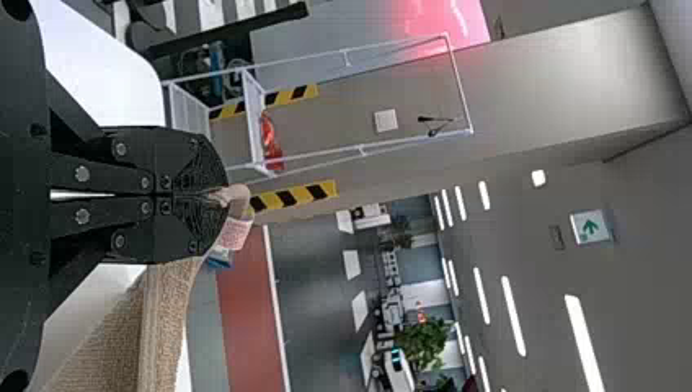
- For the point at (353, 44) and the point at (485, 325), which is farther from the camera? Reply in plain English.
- The point at (485, 325) is farther.
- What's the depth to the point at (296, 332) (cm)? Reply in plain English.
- Depth: 334 cm.
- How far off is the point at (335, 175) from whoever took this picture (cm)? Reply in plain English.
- I'd estimate 206 cm.
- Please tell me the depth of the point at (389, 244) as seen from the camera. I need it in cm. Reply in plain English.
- Looks like 1331 cm.
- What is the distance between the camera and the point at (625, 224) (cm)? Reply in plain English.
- The depth is 249 cm.
